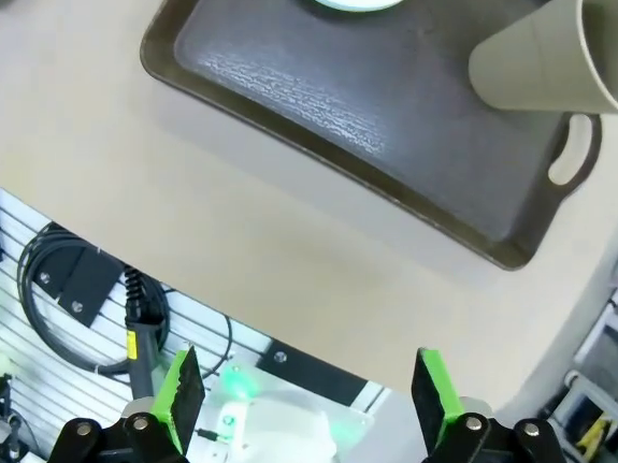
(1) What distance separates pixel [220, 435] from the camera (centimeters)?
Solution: Roughly 47.6cm.
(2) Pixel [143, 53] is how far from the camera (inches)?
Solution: Around 10.3in.
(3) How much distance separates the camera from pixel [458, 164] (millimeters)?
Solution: Depth: 326mm.
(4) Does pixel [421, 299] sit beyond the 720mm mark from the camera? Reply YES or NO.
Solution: NO
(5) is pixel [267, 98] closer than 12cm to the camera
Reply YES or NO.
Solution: NO
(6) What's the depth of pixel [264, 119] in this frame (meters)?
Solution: Somewhere near 0.293m.
